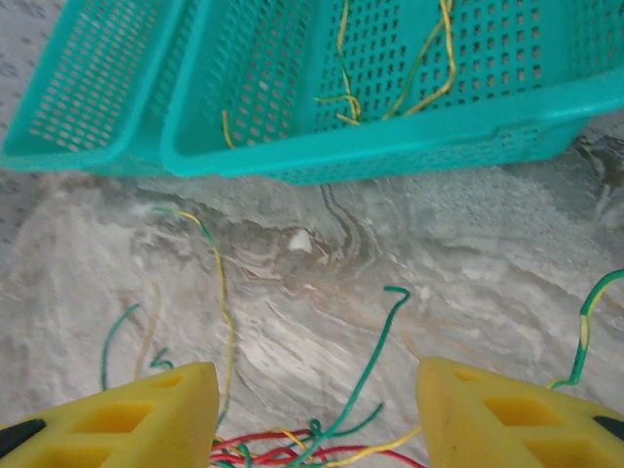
**Question:** Tell me: the point at <410, 47> or the point at <410, 447>, which is nearer the camera?
**Answer:** Should be the point at <410, 447>.

**Question:** Tell me the distance from the camera to the point at <198, 408>. (in inches)
**Answer:** Its depth is about 3.2 inches.

**Question:** From the camera, how far is the point at <493, 237>? (in inches)
**Answer:** Approximately 8.8 inches.

**Question:** Would you say the point at <262, 379> sits under 7 inches away from the camera?
**Answer:** no

**Question:** Taking 17 inches as the threshold, is the point at <267, 427> beyond it from the camera?
**Answer:** no

**Question:** Depth estimate for the point at <499, 223>, please. (in inches)
**Answer:** The camera is 8.9 inches from the point at <499, 223>.

**Question:** Give an estimate of the distance between the point at <267, 427> and the point at <493, 237>. (in inches)
**Answer:** Somewhere around 7.7 inches.

**Question:** Give the 3D distance separating the point at <410, 47> and the point at <262, 379>. (in inches)
**Answer:** Around 10.9 inches, point to point.

